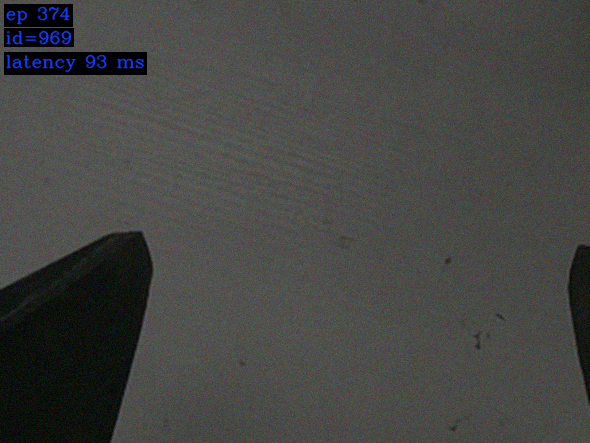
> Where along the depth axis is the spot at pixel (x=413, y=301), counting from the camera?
Roughly 40 centimeters
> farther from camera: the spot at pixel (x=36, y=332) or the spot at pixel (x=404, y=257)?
The spot at pixel (x=404, y=257)
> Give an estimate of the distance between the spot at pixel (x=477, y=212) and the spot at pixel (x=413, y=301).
Roughly 6 centimeters
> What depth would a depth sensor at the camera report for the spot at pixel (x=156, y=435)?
Roughly 39 centimeters
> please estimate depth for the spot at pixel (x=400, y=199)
Roughly 40 centimeters
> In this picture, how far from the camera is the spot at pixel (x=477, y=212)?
Roughly 41 centimeters
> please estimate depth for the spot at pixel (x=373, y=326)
Roughly 40 centimeters
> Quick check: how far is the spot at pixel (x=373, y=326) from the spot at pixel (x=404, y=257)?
Roughly 4 centimeters
